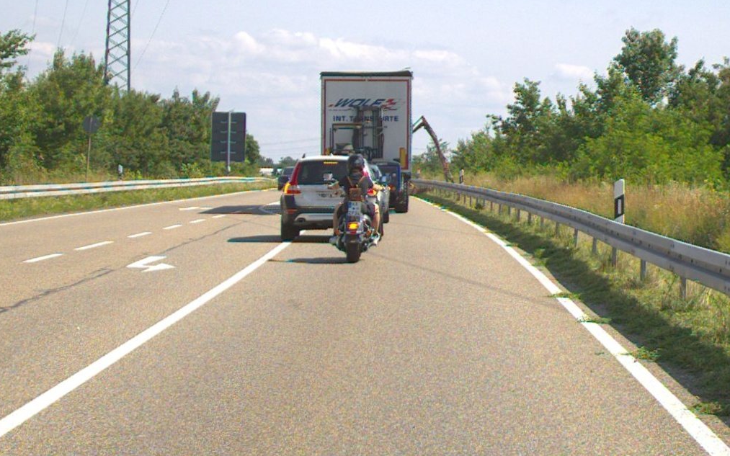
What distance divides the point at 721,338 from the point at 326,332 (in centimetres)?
361

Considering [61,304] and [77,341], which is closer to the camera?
[77,341]

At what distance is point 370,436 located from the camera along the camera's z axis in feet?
42.5

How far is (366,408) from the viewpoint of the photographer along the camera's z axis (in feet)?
47.1

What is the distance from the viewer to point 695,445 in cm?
1270

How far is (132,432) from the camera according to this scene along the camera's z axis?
13116mm

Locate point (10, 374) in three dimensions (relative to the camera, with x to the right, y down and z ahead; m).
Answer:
(-2.36, 0.97, 16.53)

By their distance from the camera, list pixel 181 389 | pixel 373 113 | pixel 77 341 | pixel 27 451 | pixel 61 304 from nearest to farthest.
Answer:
pixel 27 451 → pixel 181 389 → pixel 77 341 → pixel 61 304 → pixel 373 113

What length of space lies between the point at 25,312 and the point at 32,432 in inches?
385

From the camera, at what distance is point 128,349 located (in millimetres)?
18330

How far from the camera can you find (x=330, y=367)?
17175mm

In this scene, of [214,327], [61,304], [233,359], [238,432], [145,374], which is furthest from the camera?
[61,304]

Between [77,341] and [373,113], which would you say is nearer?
[77,341]

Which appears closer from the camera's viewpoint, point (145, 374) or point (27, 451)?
point (27, 451)

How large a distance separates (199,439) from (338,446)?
0.77 meters

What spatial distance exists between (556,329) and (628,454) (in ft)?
28.2

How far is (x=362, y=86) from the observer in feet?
229

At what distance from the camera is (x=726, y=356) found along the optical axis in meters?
17.2

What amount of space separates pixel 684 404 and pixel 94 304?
10.4 metres

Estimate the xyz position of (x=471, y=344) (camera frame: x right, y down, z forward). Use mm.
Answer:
(827, 898, 19143)

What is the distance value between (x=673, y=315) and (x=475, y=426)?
7.91m

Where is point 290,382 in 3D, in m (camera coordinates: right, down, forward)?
(-0.49, 1.00, 16.04)

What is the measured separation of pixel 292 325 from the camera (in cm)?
2114
